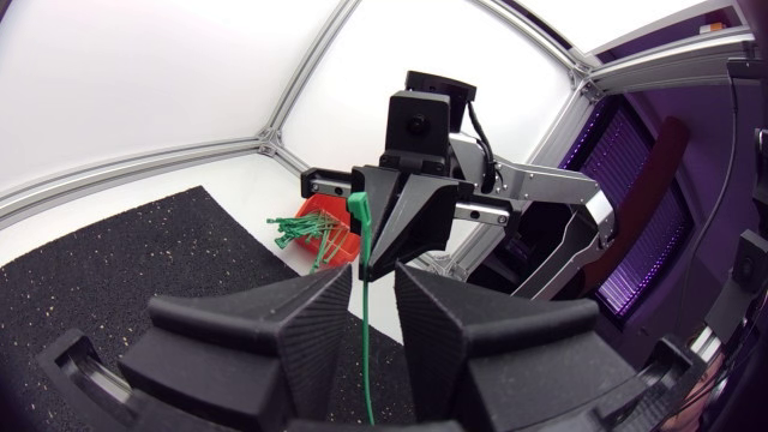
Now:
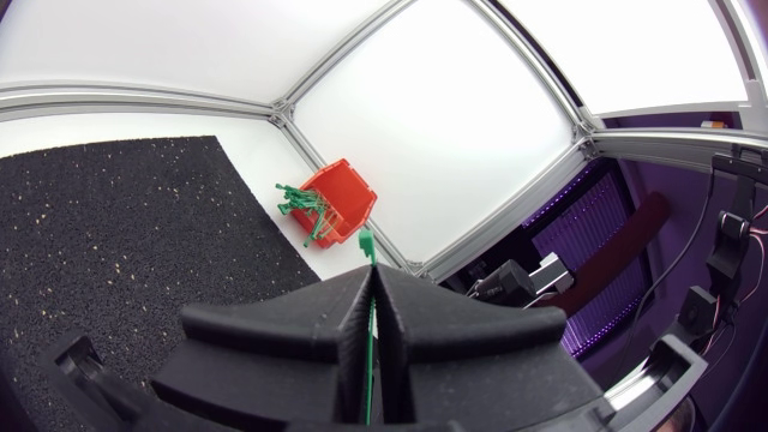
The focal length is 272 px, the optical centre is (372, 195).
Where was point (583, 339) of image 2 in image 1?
[635, 283]
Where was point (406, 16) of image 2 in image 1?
[363, 8]
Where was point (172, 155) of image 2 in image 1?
[159, 218]
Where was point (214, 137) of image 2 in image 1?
[200, 187]
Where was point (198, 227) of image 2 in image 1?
[197, 283]
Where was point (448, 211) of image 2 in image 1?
hidden
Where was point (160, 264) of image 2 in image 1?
hidden
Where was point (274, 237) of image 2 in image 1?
[279, 272]
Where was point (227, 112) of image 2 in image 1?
[211, 157]
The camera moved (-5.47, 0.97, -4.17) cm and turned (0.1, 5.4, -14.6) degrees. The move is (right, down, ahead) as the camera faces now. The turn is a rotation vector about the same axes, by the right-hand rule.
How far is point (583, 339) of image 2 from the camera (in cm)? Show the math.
Same point in image 1: (635, 283)
Lens distortion: too large to triangulate
Estimated depth ≈ 243.0 cm
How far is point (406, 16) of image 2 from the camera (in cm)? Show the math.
Same point in image 1: (363, 8)
Lens distortion: too large to triangulate
Estimated depth ≈ 72.7 cm
